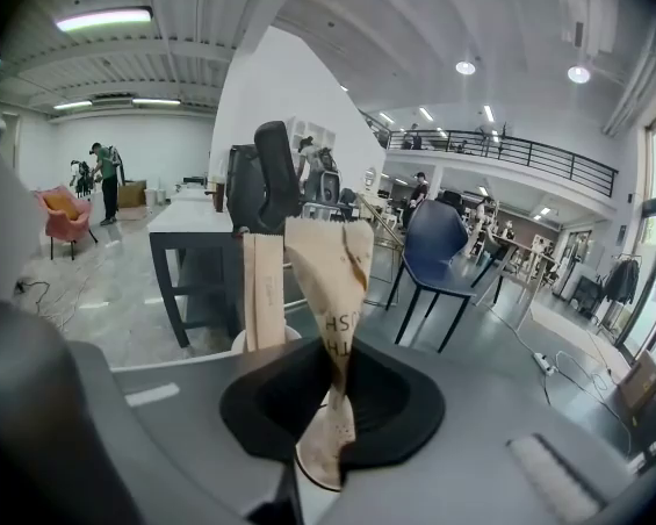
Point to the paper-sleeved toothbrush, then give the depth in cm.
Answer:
(331, 265), 9.7 cm

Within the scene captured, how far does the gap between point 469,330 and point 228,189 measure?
2881 millimetres

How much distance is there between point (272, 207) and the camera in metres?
1.052

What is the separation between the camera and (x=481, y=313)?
1368mm

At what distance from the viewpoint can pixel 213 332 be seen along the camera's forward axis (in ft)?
3.535

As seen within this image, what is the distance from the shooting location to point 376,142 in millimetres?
3860

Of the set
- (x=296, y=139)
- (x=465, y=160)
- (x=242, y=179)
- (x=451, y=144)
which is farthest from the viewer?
(x=451, y=144)

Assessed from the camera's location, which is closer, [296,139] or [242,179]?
[242,179]

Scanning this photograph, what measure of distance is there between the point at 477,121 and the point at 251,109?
7.325 metres

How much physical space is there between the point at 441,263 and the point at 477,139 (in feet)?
18.839

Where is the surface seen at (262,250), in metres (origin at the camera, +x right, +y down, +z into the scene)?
(-0.082, -0.015, 0.215)

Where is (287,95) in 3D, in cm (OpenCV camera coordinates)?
(-75.0, -282.3, 223.1)

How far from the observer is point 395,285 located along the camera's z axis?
116.5cm

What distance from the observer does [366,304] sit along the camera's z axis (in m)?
1.279

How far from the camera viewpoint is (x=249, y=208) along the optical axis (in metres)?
1.912

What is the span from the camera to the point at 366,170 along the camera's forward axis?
13.361ft

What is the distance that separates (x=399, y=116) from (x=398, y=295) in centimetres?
830.3

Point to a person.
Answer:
[105, 180]

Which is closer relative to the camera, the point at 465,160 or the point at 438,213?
the point at 438,213
